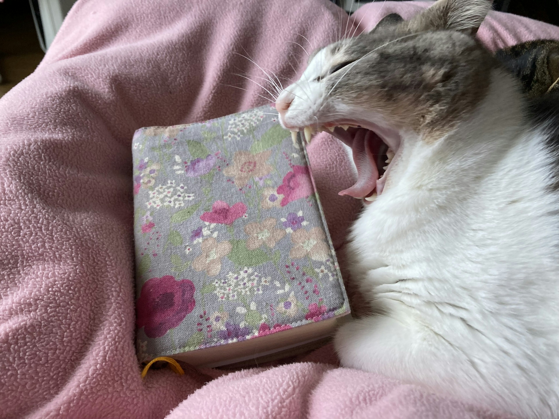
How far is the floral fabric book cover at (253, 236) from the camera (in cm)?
25.0
